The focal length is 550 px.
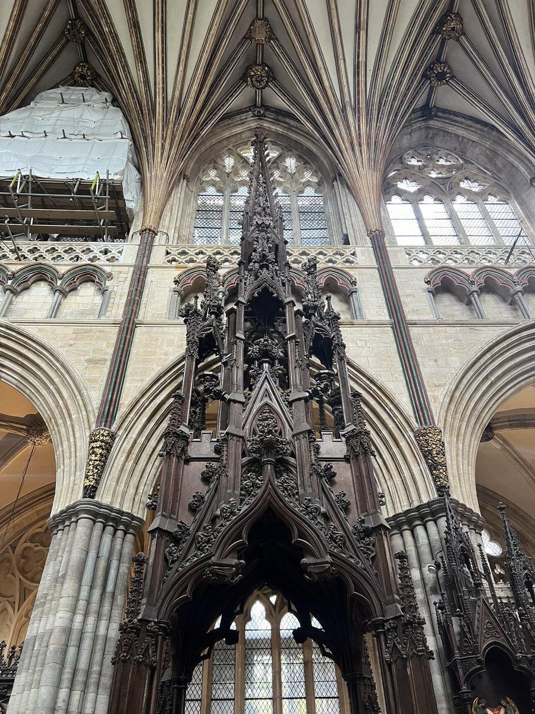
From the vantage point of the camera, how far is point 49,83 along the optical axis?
14805 mm

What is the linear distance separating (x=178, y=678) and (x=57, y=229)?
31.5 feet

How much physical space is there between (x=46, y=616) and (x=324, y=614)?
3.13 metres

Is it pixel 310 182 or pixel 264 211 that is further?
pixel 310 182

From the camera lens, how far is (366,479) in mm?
4789

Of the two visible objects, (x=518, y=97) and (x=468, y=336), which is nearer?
(x=468, y=336)

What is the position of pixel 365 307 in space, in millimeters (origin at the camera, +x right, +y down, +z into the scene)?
(1751, -884, 9812)

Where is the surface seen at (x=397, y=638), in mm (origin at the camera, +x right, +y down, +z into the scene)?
(920, 1994, 3906)

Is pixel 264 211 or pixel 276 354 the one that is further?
pixel 264 211

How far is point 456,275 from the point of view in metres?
10.4

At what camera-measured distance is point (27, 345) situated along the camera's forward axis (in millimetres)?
8820

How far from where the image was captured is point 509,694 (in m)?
5.59

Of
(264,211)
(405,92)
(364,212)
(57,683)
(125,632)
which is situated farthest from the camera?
(405,92)

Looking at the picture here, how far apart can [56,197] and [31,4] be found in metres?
5.70

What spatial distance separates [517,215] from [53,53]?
40.8 ft

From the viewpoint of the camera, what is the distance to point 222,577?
4.03 metres

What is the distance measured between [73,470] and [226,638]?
133 inches

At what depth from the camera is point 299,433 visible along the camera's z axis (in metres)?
4.96

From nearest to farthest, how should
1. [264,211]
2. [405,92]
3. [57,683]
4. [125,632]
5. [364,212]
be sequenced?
1. [125,632]
2. [57,683]
3. [264,211]
4. [364,212]
5. [405,92]

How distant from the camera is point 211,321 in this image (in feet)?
21.0

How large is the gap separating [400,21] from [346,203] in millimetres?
5355

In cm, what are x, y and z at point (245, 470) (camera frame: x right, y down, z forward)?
(-19, 98, 475)

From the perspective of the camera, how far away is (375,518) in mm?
4488
